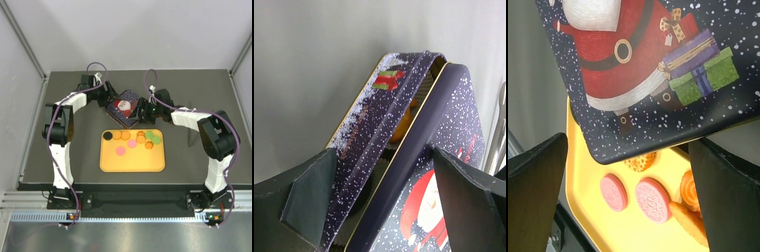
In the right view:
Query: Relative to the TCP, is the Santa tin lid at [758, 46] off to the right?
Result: Yes
